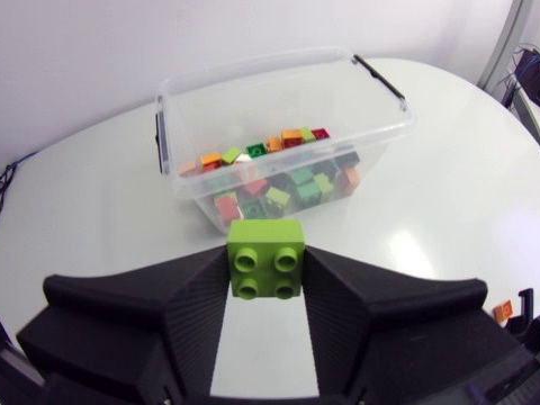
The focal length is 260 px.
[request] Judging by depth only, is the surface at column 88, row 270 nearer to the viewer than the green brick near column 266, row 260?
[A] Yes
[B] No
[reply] [B] No
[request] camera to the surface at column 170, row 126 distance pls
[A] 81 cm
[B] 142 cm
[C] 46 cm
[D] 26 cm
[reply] [D] 26 cm
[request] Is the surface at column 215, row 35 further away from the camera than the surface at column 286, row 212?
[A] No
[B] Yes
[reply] [B] Yes
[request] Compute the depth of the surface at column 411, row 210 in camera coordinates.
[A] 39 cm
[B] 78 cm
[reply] [A] 39 cm
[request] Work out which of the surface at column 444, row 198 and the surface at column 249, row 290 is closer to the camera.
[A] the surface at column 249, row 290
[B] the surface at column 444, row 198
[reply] [A] the surface at column 249, row 290
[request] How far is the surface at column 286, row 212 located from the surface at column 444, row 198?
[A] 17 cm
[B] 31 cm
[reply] [B] 31 cm
